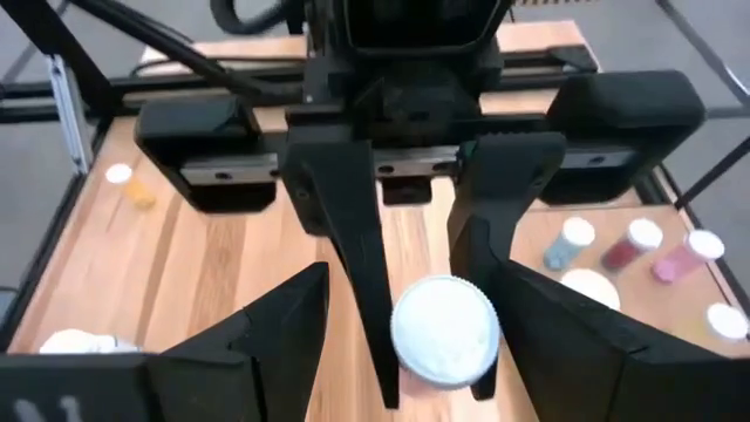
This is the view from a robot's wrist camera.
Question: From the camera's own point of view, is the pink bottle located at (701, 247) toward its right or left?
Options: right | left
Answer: right

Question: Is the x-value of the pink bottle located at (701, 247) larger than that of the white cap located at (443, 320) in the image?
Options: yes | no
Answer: yes

